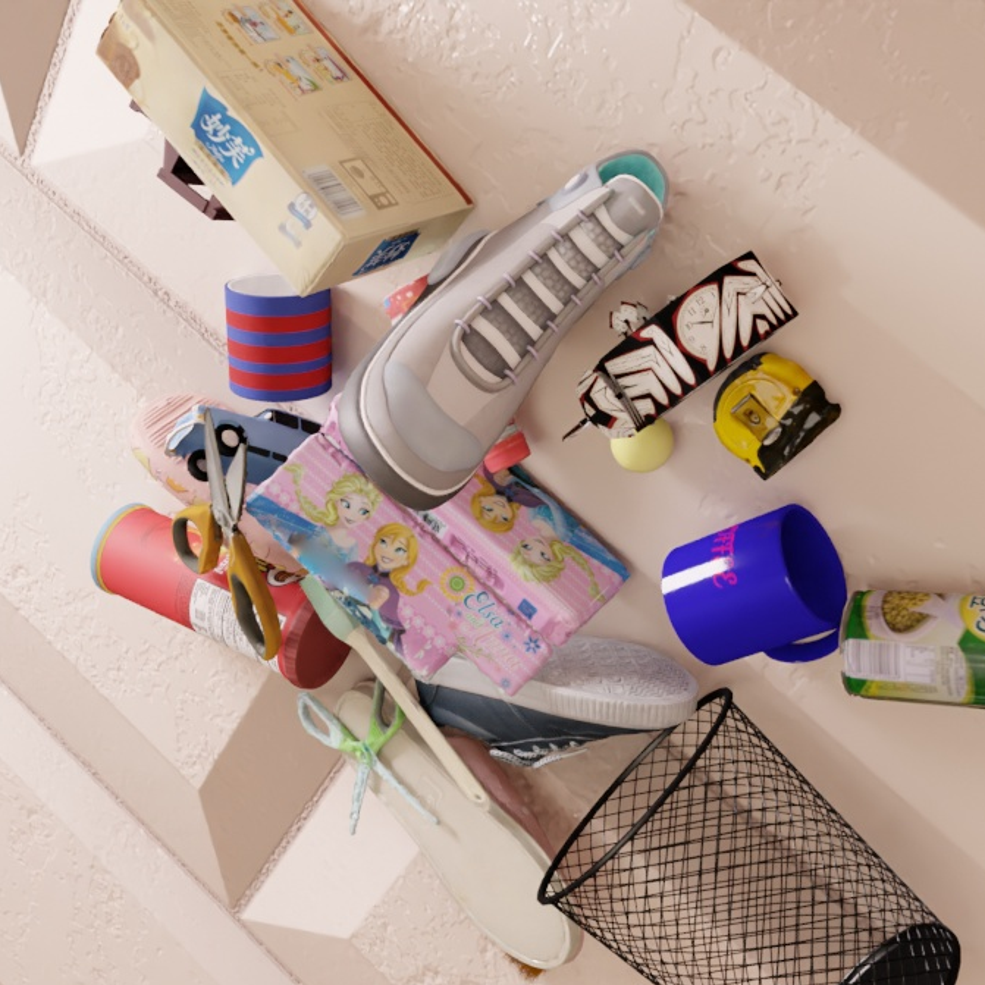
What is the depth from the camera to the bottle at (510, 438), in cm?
90.2
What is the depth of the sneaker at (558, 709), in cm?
95.0
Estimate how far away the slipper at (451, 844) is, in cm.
104.5
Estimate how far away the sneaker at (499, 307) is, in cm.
75.5
